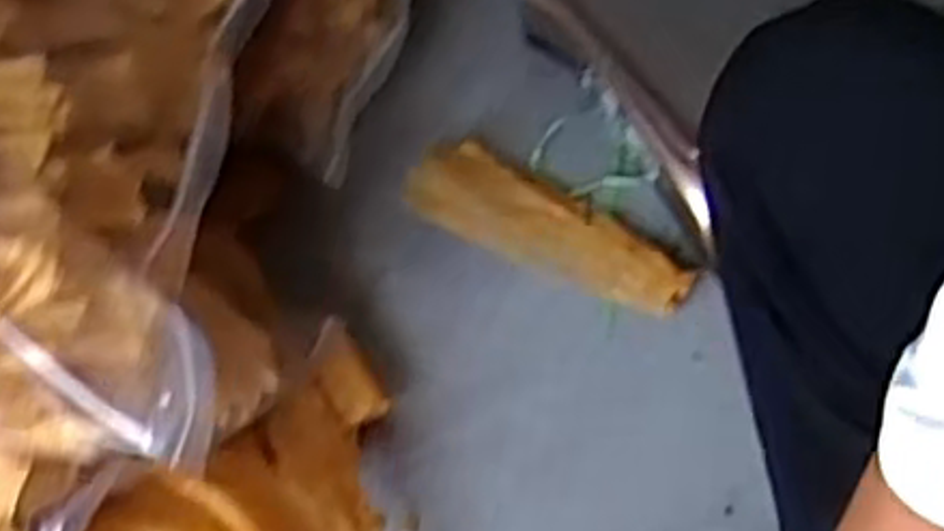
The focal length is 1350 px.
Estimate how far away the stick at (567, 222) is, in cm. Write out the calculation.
Edge pixels: (420, 160), (680, 305)
Physical size ≈ 21.7 cm
Apparent size = √((680 - 420)² + (305 - 160)²) = 298 px
Depth = focal length · physical size / apparent size = 1350 · 21.7 / 298 = 98.3 cm
